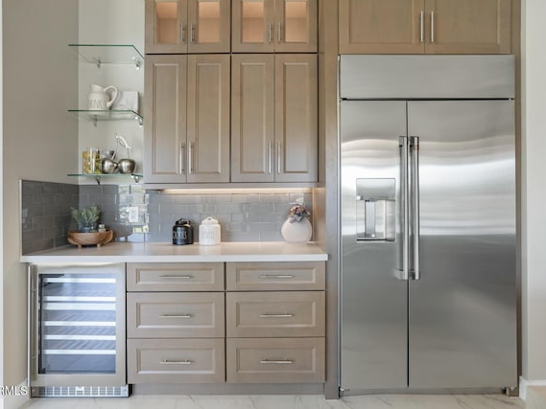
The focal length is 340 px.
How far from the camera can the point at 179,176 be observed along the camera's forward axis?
2.47 metres

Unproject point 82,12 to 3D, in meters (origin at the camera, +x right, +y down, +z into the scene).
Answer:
(-1.56, -1.56, 2.73)

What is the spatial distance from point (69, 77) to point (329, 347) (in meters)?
2.75

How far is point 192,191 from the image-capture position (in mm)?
2806

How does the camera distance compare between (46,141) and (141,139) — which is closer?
(46,141)

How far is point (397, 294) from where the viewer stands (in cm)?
213

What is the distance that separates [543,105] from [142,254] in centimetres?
275

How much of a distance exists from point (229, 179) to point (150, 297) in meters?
0.96

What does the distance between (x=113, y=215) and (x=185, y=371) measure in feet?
4.61

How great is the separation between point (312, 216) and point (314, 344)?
40.8 inches

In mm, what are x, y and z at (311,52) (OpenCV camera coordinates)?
(275, -1097, 2450)

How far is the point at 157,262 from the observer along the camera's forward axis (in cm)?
213

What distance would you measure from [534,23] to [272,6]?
173 cm

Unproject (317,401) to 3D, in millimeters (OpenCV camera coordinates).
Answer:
(278, 1251, 2157)

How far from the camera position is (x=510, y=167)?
85.3 inches

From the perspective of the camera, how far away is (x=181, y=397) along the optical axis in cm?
219

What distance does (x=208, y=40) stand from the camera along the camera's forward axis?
2.49 meters

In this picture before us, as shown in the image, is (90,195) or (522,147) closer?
(522,147)

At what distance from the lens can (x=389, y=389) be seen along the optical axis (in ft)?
7.27

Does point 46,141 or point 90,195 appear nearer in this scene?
point 46,141

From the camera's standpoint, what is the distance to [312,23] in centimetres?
246
